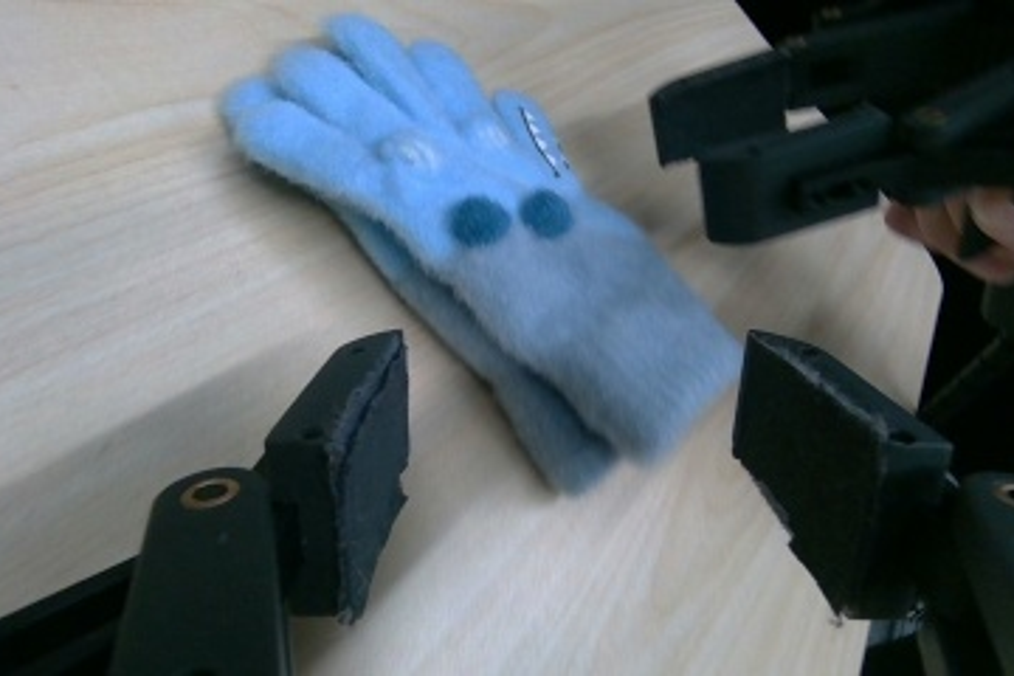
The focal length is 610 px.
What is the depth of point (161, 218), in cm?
12.1
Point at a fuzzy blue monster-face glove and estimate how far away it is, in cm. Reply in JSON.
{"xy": [432, 161], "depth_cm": 13.6}
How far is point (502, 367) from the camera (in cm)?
13.7
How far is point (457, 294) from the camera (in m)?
0.136
